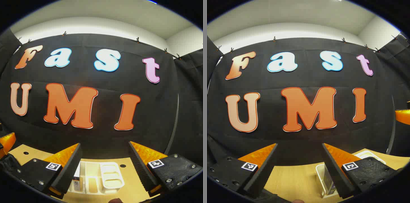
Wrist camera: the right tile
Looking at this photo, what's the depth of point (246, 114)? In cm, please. I'd estimate 50.8 cm.
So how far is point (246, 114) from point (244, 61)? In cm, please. Approximately 50.0 cm.
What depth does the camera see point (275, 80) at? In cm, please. It's 55.9 cm away.
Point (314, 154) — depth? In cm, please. 56.0 cm from the camera.
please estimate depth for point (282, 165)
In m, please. About 0.518 m from the camera.
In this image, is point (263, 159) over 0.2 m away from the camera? No
